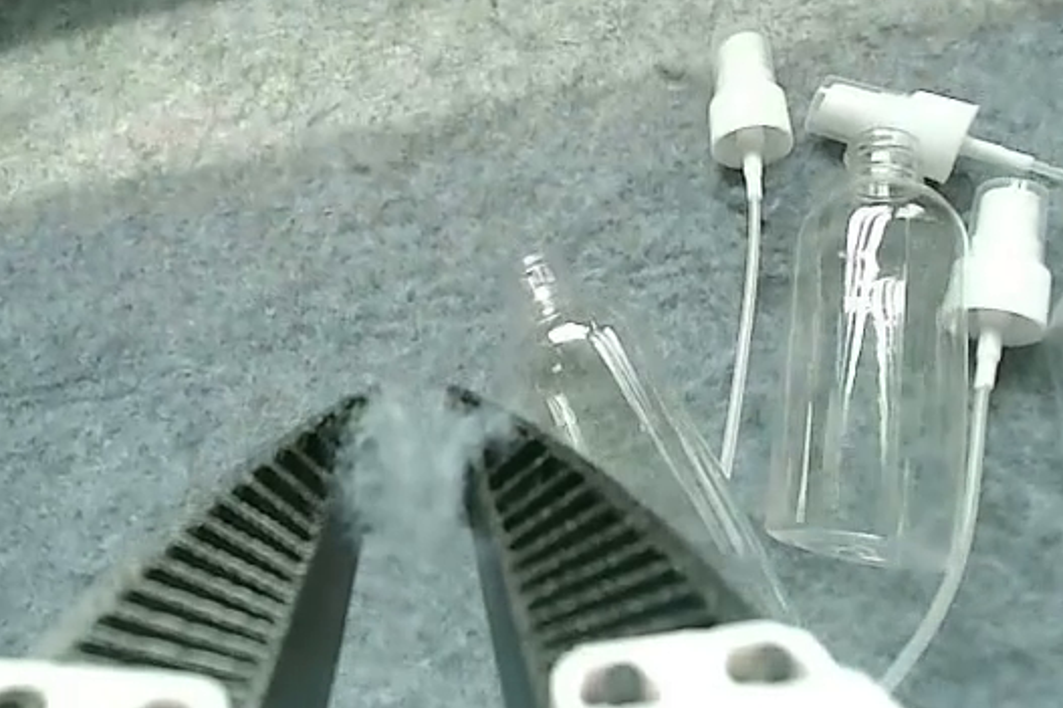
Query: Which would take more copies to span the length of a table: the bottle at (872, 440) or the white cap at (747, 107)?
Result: the white cap
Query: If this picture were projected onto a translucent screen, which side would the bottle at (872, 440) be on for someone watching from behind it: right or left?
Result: left
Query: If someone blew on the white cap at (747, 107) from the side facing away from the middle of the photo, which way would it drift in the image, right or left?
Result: left
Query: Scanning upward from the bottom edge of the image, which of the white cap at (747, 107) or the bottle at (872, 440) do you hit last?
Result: the white cap
